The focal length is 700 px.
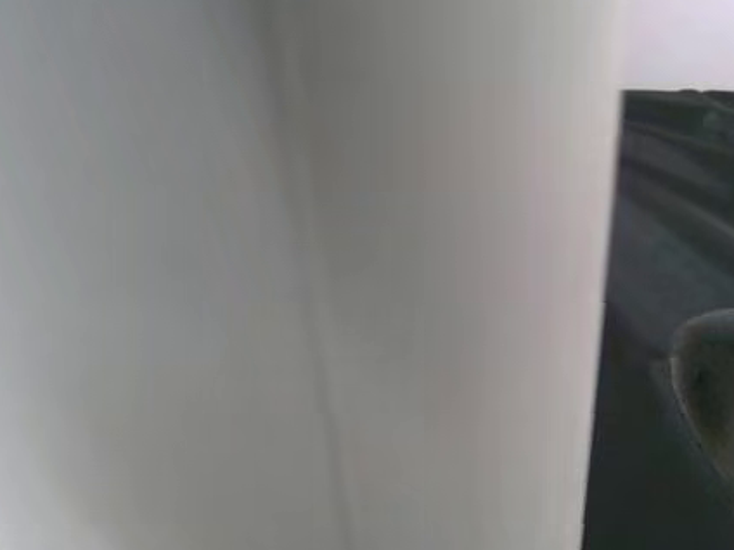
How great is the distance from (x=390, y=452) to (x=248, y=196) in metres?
0.022

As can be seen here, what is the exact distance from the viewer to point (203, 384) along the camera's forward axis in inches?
1.91

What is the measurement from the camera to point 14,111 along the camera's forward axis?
43 millimetres

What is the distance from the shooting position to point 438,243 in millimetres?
49

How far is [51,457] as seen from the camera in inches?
2.02

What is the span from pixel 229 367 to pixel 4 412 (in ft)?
0.054

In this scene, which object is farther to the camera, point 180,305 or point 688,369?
point 688,369

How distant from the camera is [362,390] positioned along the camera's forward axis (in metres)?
0.050

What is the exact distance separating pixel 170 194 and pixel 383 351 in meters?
0.018

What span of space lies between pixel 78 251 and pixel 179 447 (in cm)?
1.5

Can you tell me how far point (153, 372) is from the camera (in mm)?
48

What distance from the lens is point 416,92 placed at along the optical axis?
0.045 meters

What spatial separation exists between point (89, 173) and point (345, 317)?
0.060ft

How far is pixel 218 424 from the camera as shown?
5.0cm

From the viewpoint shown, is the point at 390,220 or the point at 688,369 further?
the point at 688,369

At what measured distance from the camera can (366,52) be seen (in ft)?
0.142

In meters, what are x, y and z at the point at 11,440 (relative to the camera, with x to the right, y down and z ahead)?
(-0.025, 0.012, 0.052)

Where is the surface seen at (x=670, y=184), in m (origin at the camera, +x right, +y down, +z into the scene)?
(0.159, -0.048, 0.353)

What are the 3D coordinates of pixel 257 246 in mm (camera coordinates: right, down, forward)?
(-7, -2, 46)
